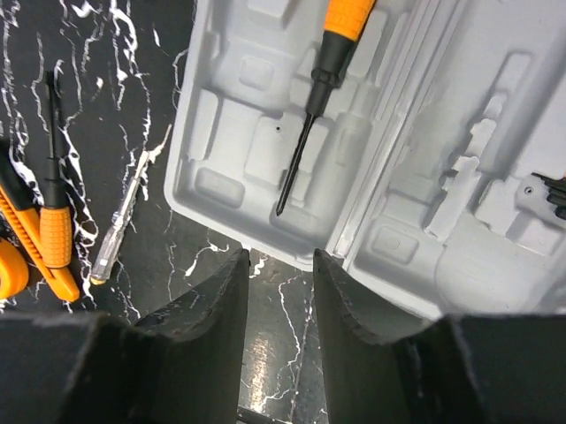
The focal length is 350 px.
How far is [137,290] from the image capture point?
0.989 feet

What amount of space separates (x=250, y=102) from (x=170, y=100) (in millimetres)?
63

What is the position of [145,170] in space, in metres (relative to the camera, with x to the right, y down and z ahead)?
(-0.107, -0.035, 0.262)

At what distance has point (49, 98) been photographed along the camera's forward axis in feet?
0.882

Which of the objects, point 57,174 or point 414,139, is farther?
point 57,174

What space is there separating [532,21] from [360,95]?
3.45 inches

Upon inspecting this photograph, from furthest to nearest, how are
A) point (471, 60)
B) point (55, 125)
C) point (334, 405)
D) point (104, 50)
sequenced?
point (55, 125)
point (104, 50)
point (471, 60)
point (334, 405)

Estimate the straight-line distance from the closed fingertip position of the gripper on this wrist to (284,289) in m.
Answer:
0.112

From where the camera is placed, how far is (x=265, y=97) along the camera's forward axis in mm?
211

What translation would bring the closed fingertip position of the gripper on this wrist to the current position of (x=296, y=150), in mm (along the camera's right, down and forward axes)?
(8, -58, 54)

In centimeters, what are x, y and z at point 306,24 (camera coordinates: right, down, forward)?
(1.1, -10.8, 19.3)

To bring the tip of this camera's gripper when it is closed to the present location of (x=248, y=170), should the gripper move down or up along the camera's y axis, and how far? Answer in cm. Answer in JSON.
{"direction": "up", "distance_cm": 4.8}

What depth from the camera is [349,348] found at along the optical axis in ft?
0.217

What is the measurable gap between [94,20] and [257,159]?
0.512 feet

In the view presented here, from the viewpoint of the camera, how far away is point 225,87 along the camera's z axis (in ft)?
0.700

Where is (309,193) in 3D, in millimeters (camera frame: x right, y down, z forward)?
(14, -13, 211)

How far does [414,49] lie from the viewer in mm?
164

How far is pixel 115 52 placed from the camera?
0.791 feet

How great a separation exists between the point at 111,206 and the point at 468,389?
0.299 metres

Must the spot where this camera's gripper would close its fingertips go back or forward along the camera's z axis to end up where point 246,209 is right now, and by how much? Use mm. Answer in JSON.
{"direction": "forward", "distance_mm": 83}

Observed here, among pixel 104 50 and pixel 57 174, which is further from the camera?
pixel 57 174

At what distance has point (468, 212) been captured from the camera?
7.60 inches

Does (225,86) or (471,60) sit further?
(225,86)

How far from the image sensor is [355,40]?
0.177 m

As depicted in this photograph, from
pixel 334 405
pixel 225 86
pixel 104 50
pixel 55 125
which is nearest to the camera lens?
pixel 334 405

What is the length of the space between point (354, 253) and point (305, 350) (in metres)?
0.101
